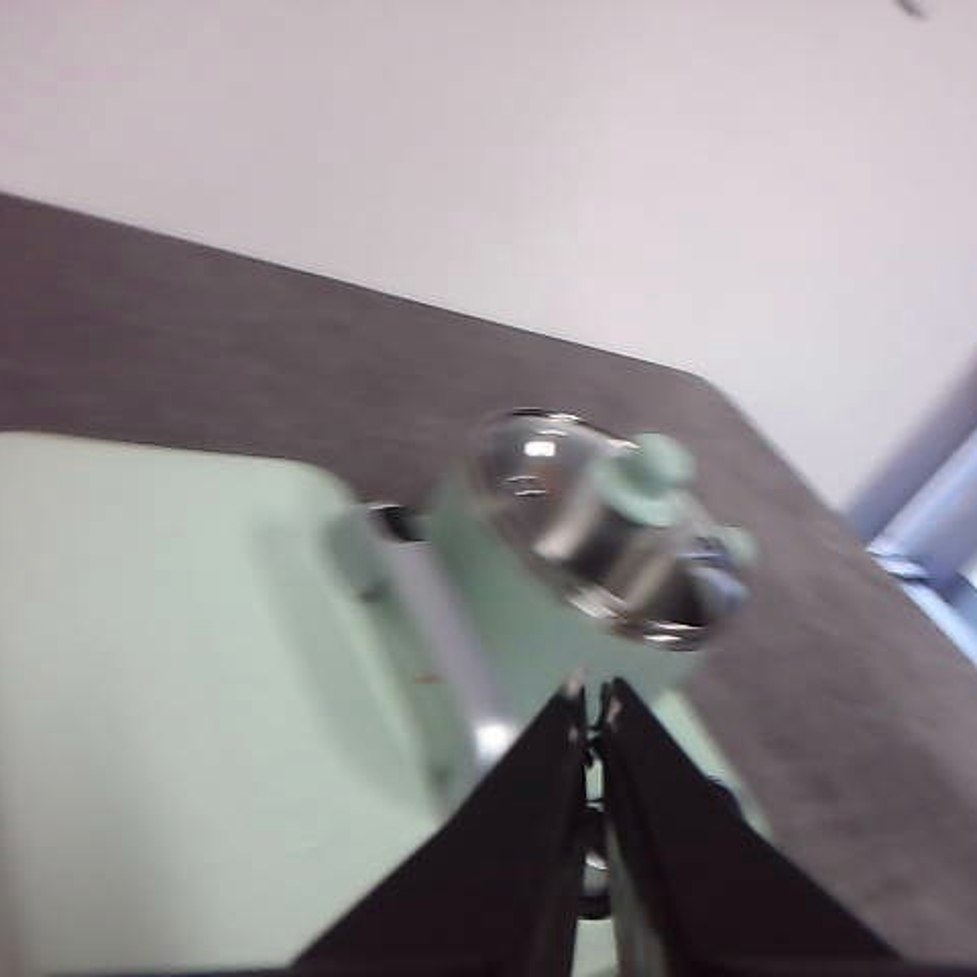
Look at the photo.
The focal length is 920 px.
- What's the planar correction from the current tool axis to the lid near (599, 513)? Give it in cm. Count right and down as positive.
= 0.2, 9.1
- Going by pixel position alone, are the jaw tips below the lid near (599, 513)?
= yes
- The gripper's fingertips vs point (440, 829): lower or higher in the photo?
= higher
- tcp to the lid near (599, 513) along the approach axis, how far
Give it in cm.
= 29.6
